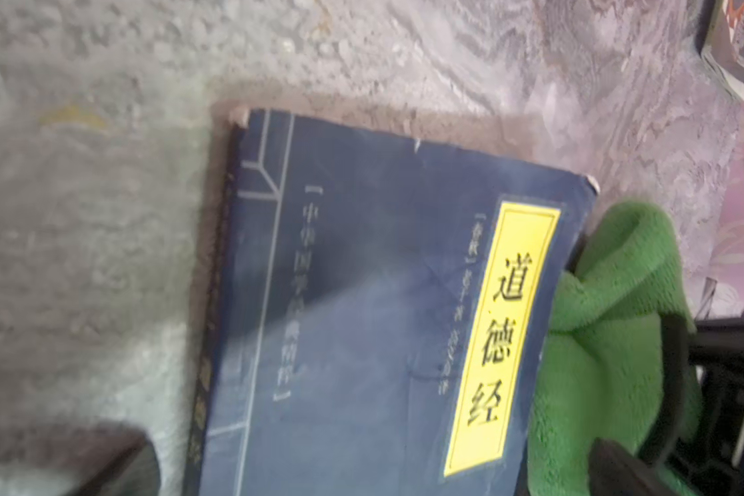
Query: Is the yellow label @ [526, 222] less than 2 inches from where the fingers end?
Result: no
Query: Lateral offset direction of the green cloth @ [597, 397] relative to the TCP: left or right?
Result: right
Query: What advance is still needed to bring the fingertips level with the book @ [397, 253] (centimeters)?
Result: roughly 4 centimeters
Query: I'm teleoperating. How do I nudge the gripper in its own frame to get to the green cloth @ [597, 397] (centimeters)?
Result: right 9 centimeters, then down 6 centimeters, then forward 7 centimeters
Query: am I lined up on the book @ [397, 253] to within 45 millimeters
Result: yes
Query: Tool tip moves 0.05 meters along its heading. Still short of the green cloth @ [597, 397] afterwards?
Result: yes
